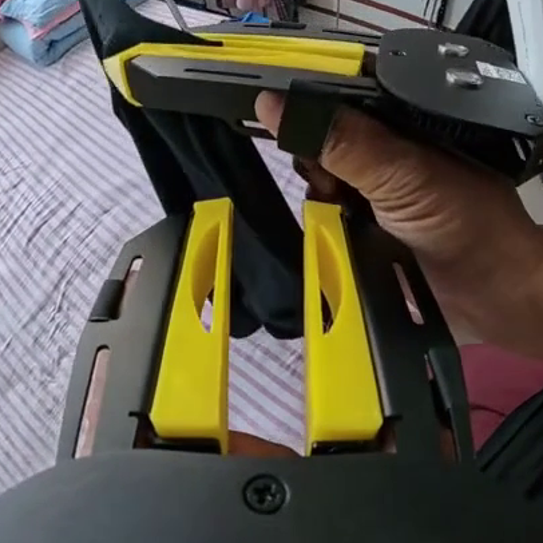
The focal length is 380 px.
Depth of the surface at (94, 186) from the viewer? 1123 mm
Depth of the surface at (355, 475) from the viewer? 56 mm
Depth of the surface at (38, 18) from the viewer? 1190 mm
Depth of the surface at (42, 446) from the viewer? 863 mm
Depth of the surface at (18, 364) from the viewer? 936 mm
